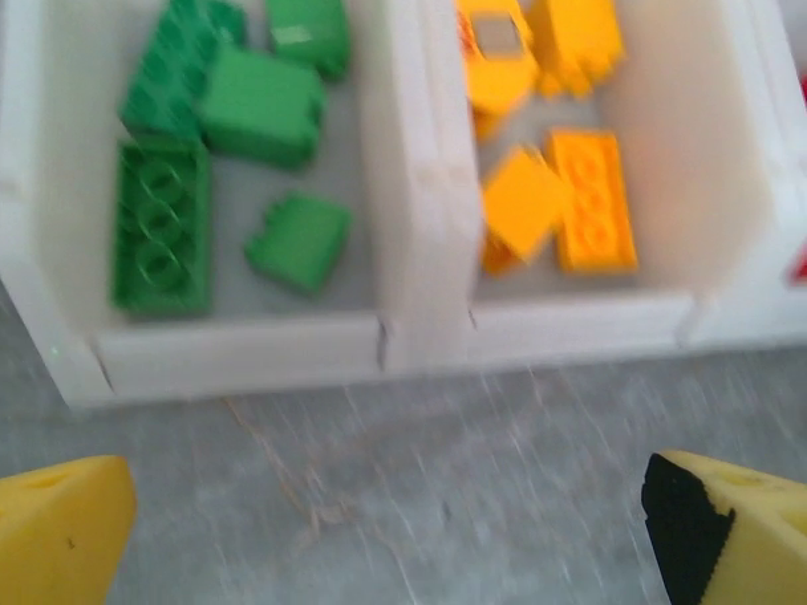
Hand placement for shoving the green brick at (198,21) away from the gripper: left or right side of it, from the camera's view? Answer: Right
If the green brick at (198,21) were nudged away from the picture's centre line, which way would it travel, left or right? Answer: Left
